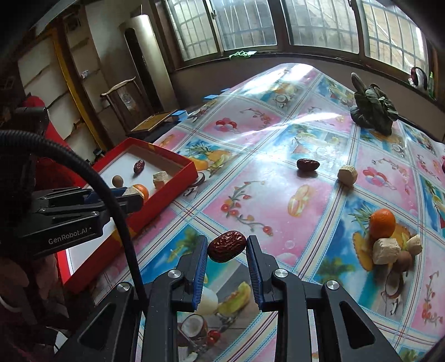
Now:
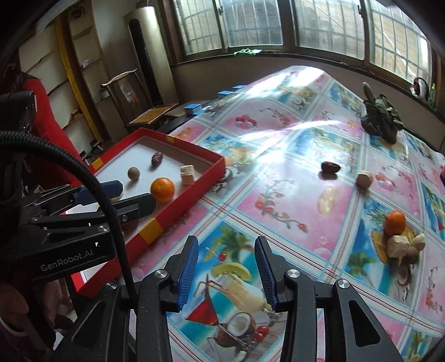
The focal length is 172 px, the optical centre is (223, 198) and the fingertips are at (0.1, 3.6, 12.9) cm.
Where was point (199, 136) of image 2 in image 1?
[180, 142]
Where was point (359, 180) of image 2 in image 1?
[341, 177]
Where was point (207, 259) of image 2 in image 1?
[170, 260]
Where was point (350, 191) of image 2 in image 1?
[330, 188]
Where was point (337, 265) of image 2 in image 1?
[305, 272]
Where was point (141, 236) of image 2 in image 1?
[115, 239]
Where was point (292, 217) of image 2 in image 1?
[257, 219]
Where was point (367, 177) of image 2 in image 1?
[349, 172]
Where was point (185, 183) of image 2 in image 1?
[157, 188]
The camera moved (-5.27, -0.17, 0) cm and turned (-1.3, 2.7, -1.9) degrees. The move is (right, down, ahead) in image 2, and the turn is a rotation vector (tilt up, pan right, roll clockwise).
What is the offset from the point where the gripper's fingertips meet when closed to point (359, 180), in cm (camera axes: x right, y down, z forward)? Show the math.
In image 1: (341, 177)
Lens distortion: too large to triangulate
Estimated depth ≈ 19.3 cm
Right of the camera ≈ 19.8 cm
Down from the camera ≈ -2.5 cm
Offset = (right, down, depth) - fingertips = (19.8, -2.5, 19.3) - (0.1, 3.6, 12.9) = (19.7, -6.1, 6.4) cm
Between the fingers? no
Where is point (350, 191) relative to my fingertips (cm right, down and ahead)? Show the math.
In image 1: (330, 188)
Lens distortion: too large to triangulate
Estimated depth ≈ 19.6 cm
Right of the camera ≈ 18.1 cm
Down from the camera ≈ -1.0 cm
Offset = (right, down, depth) - fingertips = (18.1, -1.0, 19.6) - (0.1, 3.6, 12.9) = (18.0, -4.6, 6.7) cm
Between the fingers? no
